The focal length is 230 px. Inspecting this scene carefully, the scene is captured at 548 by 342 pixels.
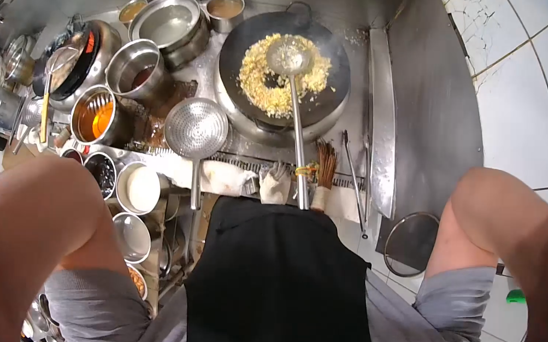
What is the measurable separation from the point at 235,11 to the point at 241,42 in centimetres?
26.8

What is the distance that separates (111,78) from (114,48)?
0.904 feet

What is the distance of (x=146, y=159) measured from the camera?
74.8 cm

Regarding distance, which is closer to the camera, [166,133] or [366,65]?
[166,133]

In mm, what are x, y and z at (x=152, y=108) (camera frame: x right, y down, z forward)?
(-502, -258, 816)

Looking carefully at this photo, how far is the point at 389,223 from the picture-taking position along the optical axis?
2.476ft

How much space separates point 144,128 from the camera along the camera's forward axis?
0.79m

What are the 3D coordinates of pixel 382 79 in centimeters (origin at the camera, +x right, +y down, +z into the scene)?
(46.9, -38.0, 83.2)

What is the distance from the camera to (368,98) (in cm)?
86.4

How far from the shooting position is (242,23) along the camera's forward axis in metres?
0.64

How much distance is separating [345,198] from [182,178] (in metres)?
0.58

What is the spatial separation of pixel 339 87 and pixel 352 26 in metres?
0.50

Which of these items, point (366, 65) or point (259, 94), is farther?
point (366, 65)

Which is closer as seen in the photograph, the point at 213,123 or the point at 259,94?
the point at 259,94

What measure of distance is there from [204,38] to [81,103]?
587 millimetres

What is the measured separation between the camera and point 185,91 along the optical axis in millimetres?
827

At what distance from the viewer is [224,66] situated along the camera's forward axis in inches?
25.52

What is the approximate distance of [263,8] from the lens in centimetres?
86.8

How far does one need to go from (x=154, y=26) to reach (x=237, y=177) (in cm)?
85.8

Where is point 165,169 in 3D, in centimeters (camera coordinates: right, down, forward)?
(-39.4, -0.3, 75.5)

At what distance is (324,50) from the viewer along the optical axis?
0.71 metres
